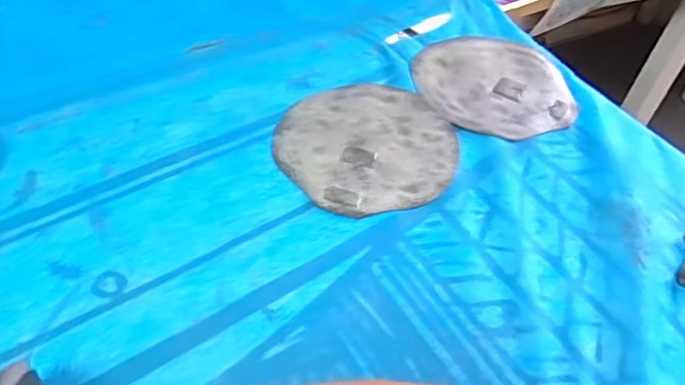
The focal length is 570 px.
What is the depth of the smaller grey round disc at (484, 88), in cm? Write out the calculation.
Opposite edges: (410, 66), (578, 107)
Real size ≈ 16.2 cm
Size in the image = sqrt((578 - 410)^2 + (107 - 66)^2) = 173 px
Distance = focal length * real size / size in the image = 570 * 16.2 / 173 = 53.4 cm
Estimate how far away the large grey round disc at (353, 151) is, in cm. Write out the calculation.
Opposite edges: (271, 150), (458, 150)
Real size ≈ 15.5 cm
Size in the image = 458 - 271 = 187 px
Distance = focal length * real size / size in the image = 570 * 15.5 / 187 = 47.2 cm
